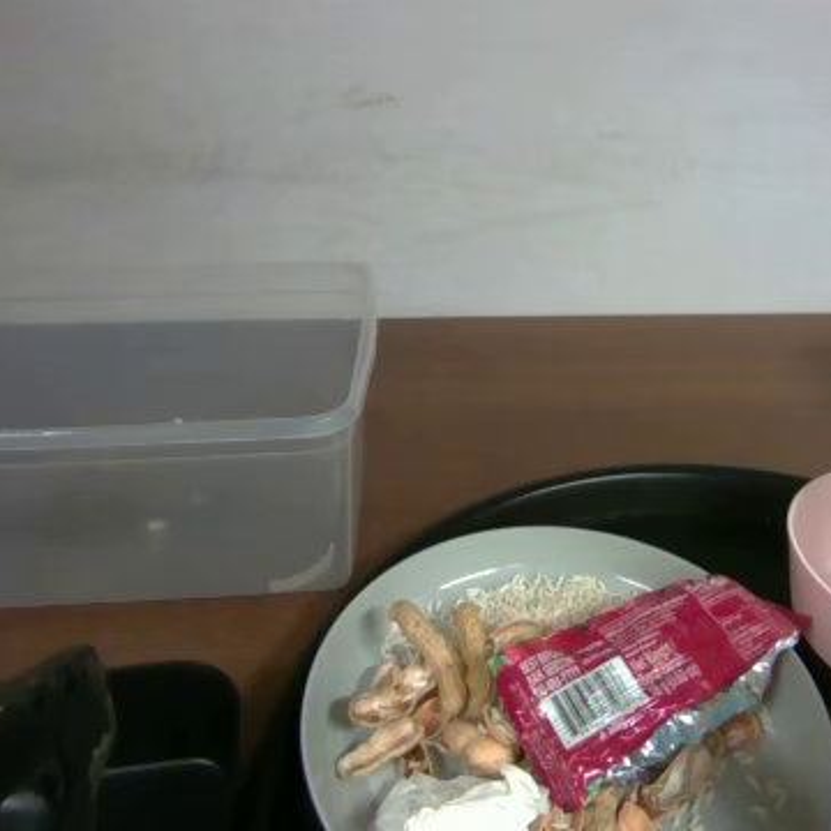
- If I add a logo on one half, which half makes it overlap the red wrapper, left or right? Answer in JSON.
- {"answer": "right"}
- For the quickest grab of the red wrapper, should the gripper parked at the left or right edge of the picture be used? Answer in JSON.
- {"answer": "right"}
